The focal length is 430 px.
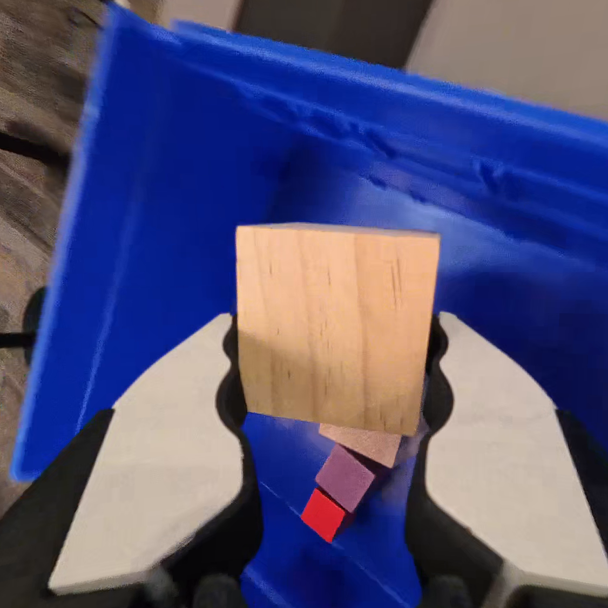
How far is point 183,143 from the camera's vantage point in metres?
0.207

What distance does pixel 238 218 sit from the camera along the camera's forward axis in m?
0.246

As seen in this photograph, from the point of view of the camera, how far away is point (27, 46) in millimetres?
1812

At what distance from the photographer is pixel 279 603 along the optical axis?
18.6cm

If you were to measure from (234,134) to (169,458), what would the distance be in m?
0.180

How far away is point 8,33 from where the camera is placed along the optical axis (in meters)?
1.884

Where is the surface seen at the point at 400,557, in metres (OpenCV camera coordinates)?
(0.051, 0.133, 0.208)

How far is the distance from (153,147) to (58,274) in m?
0.067

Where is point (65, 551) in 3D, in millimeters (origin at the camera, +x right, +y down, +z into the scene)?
(-34, 37, 62)

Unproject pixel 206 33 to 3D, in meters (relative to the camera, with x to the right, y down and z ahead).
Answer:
(-0.028, -0.080, 0.147)

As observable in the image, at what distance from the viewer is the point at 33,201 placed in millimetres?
1793

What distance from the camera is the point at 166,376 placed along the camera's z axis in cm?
9.9

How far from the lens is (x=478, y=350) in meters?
0.103

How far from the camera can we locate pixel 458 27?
0.680 ft
